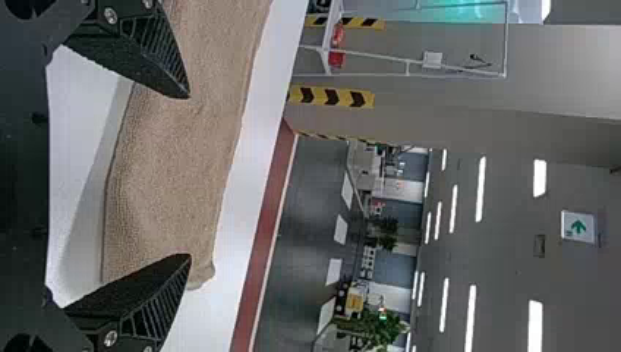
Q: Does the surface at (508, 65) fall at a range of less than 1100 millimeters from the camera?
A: No
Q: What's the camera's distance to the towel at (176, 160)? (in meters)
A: Looks like 0.297 meters.
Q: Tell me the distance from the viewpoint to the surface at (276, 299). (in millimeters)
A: Around 3402 millimeters.
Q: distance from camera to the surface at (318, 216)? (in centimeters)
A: About 491.2 centimeters from the camera.
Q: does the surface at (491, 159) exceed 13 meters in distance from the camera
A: No
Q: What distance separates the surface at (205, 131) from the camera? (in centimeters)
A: It's roughly 33.0 centimeters from the lens.
